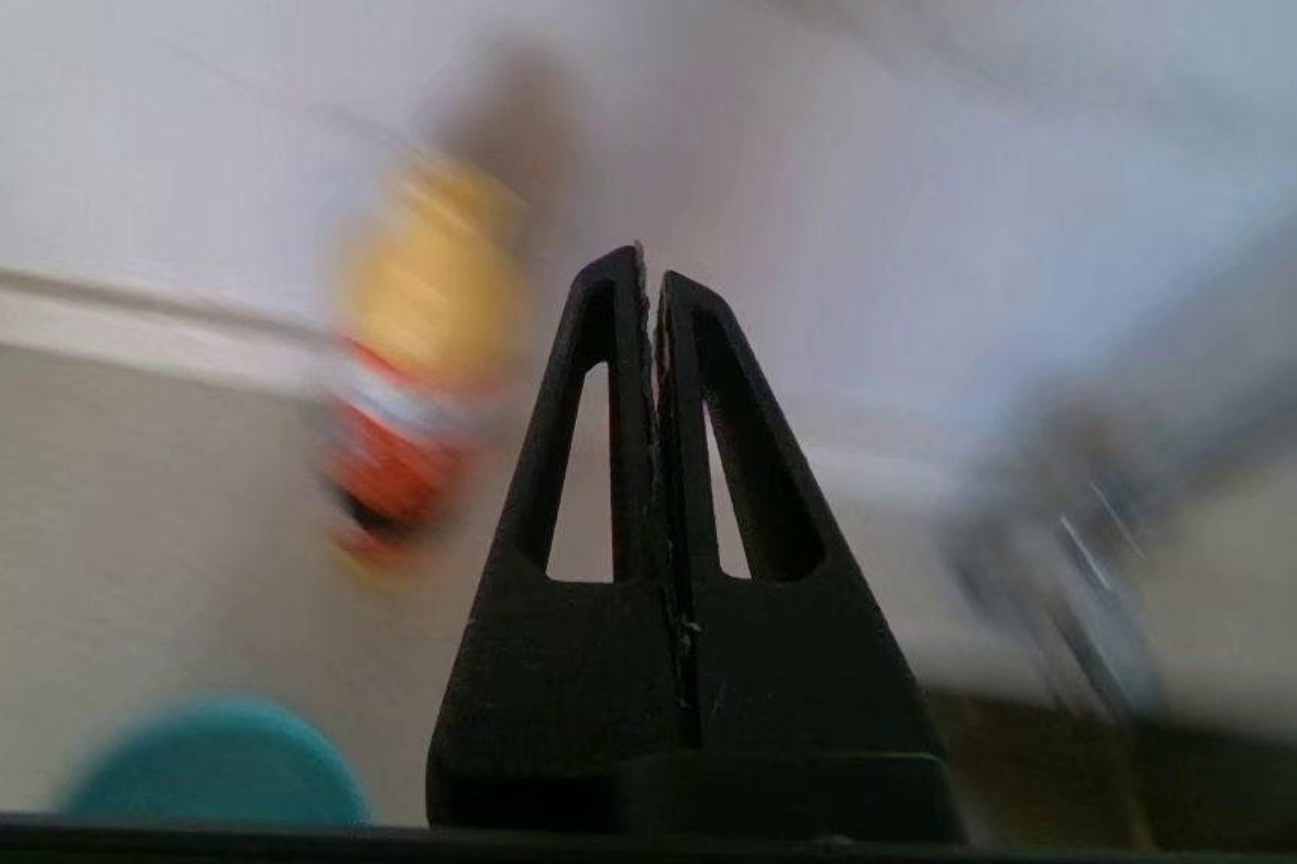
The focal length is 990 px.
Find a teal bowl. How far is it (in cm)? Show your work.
Pixel: (217, 766)
Endpoints: (93, 758), (349, 762)
Span in the image = sqrt((349 - 93)^2 + (762 - 758)^2) = 256 px
Real span: about 9.5 cm
Depth = focal length * real span / span in the image = 990 * 9.5 / 256 = 36.7 cm
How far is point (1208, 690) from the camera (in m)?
0.512
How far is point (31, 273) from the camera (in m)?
0.438
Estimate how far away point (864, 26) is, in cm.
30.3
